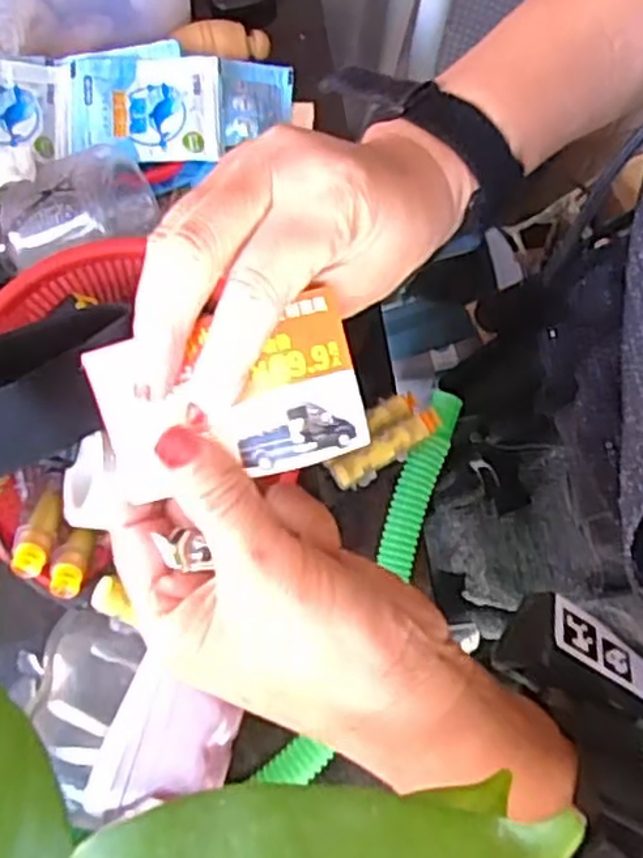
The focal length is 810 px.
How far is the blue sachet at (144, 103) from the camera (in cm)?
46.5
